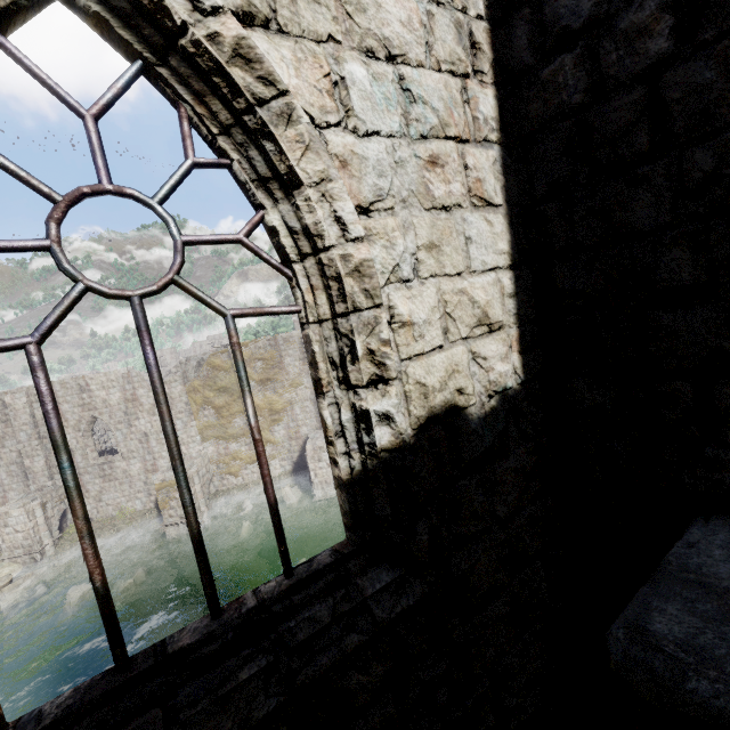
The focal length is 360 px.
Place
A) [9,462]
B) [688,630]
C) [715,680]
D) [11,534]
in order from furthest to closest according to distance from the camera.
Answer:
[9,462], [11,534], [688,630], [715,680]

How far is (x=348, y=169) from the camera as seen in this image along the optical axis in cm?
188

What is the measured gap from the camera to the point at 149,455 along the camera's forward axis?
2503 centimetres

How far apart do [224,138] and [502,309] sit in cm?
192

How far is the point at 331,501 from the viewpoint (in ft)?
70.4

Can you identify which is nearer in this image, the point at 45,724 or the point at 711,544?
the point at 45,724

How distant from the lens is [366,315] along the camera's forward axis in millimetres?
1870

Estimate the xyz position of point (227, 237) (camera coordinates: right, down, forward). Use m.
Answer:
(-0.66, -0.61, 1.74)

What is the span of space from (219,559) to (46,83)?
22086 millimetres

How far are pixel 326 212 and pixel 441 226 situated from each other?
80 cm

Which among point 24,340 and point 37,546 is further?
point 37,546

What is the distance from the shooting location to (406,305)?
6.77 feet

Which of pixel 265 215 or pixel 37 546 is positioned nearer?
pixel 265 215

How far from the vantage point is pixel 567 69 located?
2295mm

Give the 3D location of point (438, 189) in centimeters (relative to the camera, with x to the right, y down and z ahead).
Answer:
(45, -107, 222)

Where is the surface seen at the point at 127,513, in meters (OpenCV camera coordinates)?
(-16.26, 10.18, 24.95)

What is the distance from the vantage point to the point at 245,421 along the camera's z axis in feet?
82.9

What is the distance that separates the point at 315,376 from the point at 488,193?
173 centimetres

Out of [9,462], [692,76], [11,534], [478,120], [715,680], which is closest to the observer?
[715,680]

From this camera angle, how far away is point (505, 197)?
8.45 feet

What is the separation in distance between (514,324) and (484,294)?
37 cm

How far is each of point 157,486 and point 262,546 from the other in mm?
7876

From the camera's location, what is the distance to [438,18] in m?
2.27
